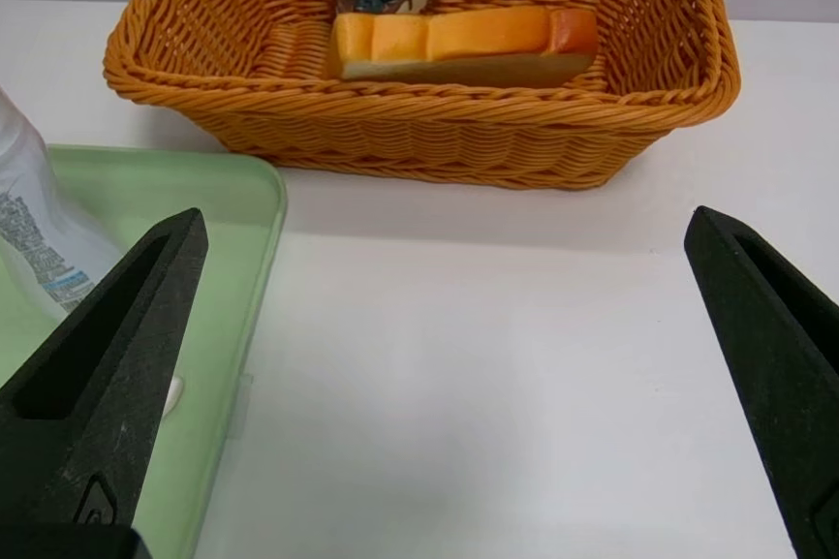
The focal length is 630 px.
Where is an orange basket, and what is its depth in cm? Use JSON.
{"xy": [218, 41], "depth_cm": 38.4}
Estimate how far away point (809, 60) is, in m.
0.413
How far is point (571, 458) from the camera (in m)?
0.267
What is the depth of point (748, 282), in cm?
9.3
